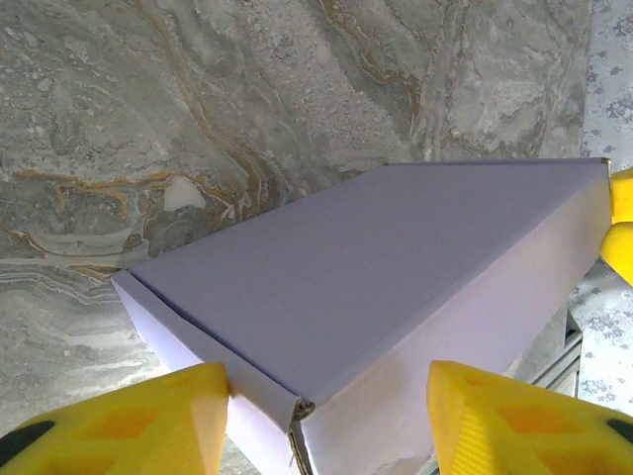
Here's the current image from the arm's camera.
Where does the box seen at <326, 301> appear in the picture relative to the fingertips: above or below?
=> In the picture, the box seen at <326, 301> is above the fingertips.
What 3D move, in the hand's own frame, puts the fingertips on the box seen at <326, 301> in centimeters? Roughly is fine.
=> In the tool frame, the box seen at <326, 301> is offset from the fingertips by 0 cm to the right, 0 cm up and 3 cm forward.
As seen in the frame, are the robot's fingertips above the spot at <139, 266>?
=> No.
